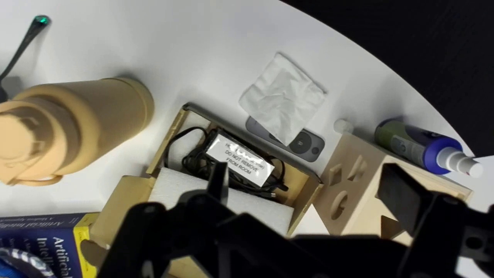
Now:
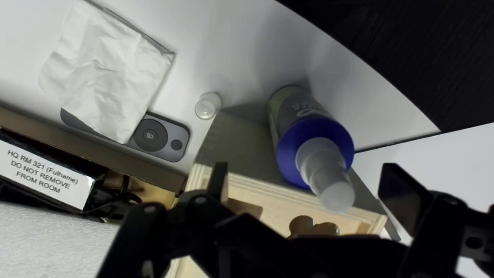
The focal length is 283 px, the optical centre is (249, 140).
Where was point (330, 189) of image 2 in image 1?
[474, 166]
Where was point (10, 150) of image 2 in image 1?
[227, 143]
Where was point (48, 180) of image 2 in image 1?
[245, 165]
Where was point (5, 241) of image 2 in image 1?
hidden
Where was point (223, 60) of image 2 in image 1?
[355, 100]
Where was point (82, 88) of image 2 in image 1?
[270, 108]
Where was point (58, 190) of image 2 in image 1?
[249, 172]
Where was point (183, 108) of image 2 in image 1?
[323, 128]
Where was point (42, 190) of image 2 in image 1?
[240, 172]
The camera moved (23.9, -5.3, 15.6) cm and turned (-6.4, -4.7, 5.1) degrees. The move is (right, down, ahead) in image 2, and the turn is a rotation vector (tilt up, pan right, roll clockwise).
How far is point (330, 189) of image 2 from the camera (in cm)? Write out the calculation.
Same point in image 1: (474, 166)
Lens distortion: small
Without the rotation = (474, 166) rotated by (6.4, 4.7, -5.1) degrees = (515, 112)
Shift in x = 515 - 330 = 185 px
Pixels from centre = 515 - 249 = 266 px
Depth = (focal length * move right - pixels from centre * move ahead) / shift = (283 * 23.9 - 266 * 15.6) / 185 = (6763.7 - 4149.6) / 185 = 2614.1 / 185 = 14.1 cm
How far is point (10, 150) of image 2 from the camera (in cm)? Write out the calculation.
Same point in image 1: (227, 143)
Lens distortion: small
Without the rotation = (227, 143) rotated by (6.4, 4.7, -5.1) degrees = (249, 112)
Shift in x = 249 - 10 = 239 px
Pixels from centre = 249 - 249 = 0 px
Depth = (focal length * move right - pixels from centre * move ahead) / shift = (283 * 23.9 - 0 * 15.6) / 239 = (6763.7 - 0) / 239 = 6763.7 / 239 = 28.3 cm
